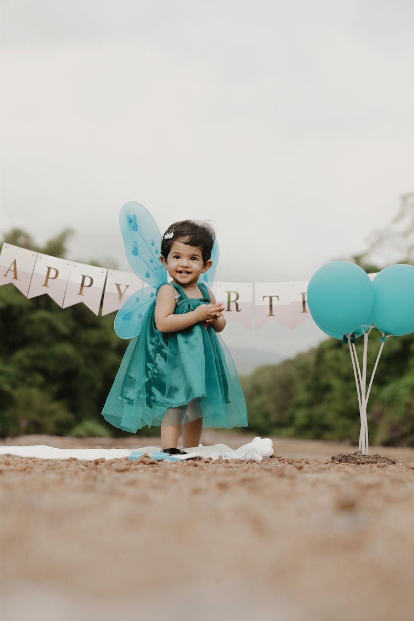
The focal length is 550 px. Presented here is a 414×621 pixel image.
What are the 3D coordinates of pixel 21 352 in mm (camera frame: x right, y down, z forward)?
(-3693, 836, 10945)

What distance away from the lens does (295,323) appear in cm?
465

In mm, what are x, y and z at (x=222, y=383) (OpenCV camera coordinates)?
(95, 439, 3305)

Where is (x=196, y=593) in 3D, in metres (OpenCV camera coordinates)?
(-0.02, 0.43, 0.83)

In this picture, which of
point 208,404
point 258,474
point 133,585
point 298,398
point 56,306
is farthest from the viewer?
point 298,398

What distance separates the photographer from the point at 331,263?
3.31 meters

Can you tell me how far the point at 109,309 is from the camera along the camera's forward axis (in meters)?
4.45

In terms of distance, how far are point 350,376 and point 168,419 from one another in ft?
30.2

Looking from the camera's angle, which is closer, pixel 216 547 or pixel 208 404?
pixel 216 547

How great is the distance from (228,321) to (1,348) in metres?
7.85

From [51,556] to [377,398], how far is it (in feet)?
33.7

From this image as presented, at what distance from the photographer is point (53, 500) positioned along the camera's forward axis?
1319 millimetres

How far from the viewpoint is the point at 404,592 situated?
83cm

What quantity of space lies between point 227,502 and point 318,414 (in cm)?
1205

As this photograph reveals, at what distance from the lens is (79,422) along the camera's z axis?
1122cm

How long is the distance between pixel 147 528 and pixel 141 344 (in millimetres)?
2190

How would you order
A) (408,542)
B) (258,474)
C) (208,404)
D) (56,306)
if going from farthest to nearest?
(56,306), (208,404), (258,474), (408,542)

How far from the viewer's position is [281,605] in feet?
2.60

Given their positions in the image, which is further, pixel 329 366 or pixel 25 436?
pixel 329 366

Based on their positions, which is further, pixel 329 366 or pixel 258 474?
pixel 329 366

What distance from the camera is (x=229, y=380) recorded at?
3350 millimetres

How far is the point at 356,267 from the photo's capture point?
10.9ft

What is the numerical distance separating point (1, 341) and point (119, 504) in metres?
10.6
